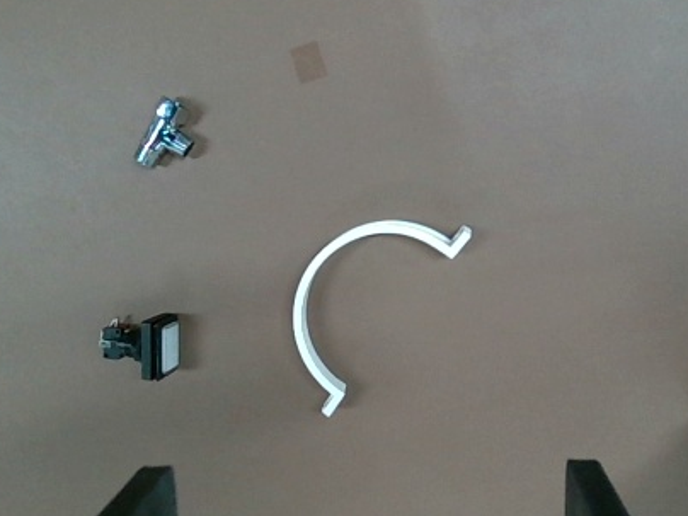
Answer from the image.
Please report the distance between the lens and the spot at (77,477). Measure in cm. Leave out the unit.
62.4
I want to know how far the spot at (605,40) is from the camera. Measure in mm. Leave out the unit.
517
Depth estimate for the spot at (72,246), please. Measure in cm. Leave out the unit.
59.0
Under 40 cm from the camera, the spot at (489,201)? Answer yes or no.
no
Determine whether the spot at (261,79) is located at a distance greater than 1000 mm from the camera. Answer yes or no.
no
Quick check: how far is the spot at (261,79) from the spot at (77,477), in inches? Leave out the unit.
15.3
